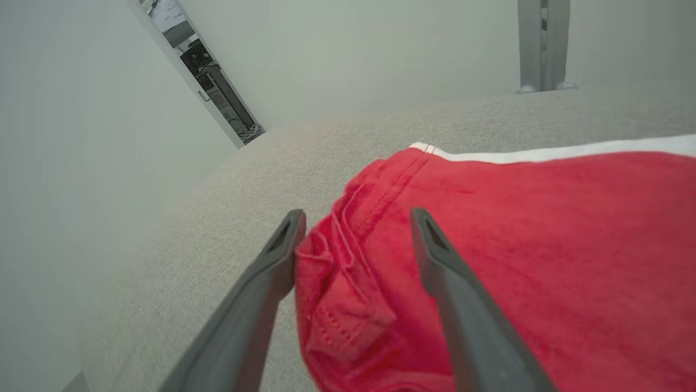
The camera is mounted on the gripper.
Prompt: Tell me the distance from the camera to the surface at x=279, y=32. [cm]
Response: 76.4 centimetres.

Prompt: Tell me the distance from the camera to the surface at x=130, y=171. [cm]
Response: 68.7 centimetres.

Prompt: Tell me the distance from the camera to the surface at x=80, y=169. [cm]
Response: 60.3 centimetres.

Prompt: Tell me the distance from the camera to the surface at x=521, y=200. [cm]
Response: 12.7 centimetres.

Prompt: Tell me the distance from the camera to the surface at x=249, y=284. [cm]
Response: 7.4 centimetres.

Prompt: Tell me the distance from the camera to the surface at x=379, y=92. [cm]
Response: 74.2 centimetres.

